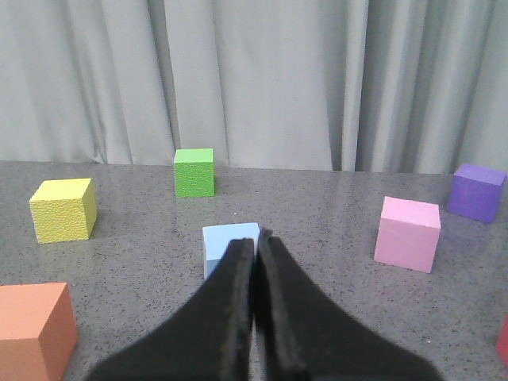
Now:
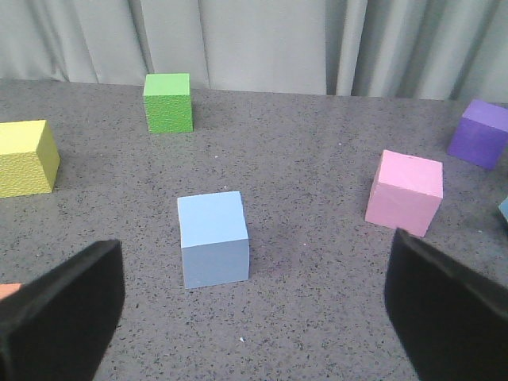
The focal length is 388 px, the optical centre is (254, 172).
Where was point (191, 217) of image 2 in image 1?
[215, 239]
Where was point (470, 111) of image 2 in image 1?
[461, 171]
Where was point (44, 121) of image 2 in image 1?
[90, 179]
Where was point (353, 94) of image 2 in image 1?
[357, 170]
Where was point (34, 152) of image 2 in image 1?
[80, 199]
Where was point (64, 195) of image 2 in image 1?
[99, 241]
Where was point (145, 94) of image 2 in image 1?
[175, 162]
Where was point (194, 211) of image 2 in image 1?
[218, 236]
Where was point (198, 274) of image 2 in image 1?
hidden
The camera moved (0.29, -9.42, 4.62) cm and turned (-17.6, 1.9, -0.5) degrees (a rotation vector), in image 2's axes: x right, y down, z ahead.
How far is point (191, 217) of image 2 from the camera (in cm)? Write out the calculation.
Match in image 1: (215, 239)
Lens distortion: small
With the camera's turn undone = (215, 239) rotated by (17.6, -1.9, 0.5) degrees = (202, 118)
Shift in y = 118 - 217 = -99 px
Pixels from centre = 118 - 172 = -54 px
Depth = (focal length · move down - pixels from centre · move ahead) / shift = (388 · (-9.42) - (-54) · 4.62) / (-99) = (-3654.96 - (-249.48)) / (-99) = -3405.48 / (-99) = 34.4 cm
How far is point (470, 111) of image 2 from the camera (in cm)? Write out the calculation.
Match in image 1: (461, 171)
Lens distortion: small
With the camera's turn undone = (461, 171) rotated by (17.6, -1.9, 0.5) degrees = (455, 51)
Shift in y = 51 - 111 = -60 px
Pixels from centre = 51 - 172 = -121 px
Depth = (focal length · move down - pixels from centre · move ahead) / shift = (388 · (-9.42) - (-121) · 4.62) / (-60) = (-3654.96 - (-559.02)) / (-60) = -3095.94 / (-60) = 51.6 cm
